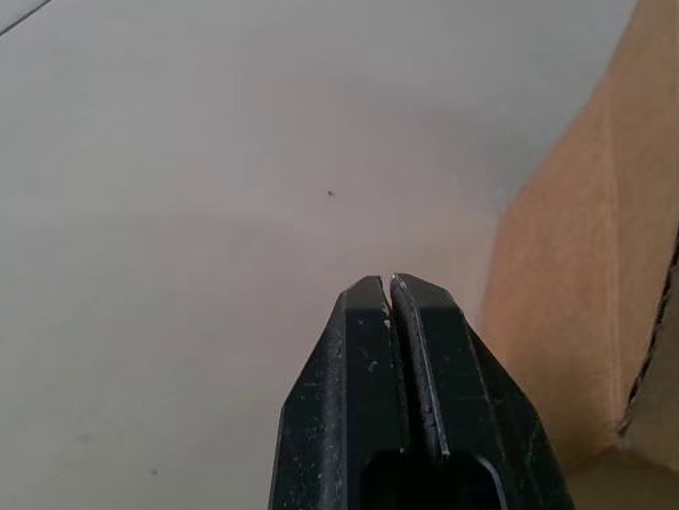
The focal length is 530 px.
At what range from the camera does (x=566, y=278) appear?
10.1cm

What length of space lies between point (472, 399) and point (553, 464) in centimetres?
1.1

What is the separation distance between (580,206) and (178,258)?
91 mm

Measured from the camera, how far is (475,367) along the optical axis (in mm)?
66

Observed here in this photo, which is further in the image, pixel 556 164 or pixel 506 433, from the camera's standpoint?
pixel 556 164

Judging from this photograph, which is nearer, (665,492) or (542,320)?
(665,492)

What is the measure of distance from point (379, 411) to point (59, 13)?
18.1 cm

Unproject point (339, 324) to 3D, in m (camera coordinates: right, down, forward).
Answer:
(0.000, 0.010, 0.074)

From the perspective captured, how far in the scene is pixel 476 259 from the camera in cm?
15.0

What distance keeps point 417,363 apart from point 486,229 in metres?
0.098

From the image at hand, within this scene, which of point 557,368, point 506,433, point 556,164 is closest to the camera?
point 506,433

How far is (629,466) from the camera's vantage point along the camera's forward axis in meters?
0.069

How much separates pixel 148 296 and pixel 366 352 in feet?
0.234

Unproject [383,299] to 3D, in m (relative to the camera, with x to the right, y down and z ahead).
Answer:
(0.006, 0.007, 0.078)

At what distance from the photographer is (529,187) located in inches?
5.60

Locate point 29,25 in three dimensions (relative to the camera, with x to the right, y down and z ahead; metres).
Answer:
(-0.101, -0.075, 0.168)

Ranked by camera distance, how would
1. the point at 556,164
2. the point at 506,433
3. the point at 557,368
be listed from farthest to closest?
the point at 556,164
the point at 557,368
the point at 506,433

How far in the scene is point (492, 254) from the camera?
0.152 m

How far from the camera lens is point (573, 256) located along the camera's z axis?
0.330ft

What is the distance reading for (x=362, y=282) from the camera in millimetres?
84

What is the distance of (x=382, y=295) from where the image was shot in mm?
79

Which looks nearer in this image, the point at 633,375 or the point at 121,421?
the point at 633,375

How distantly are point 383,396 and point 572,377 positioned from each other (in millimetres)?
37
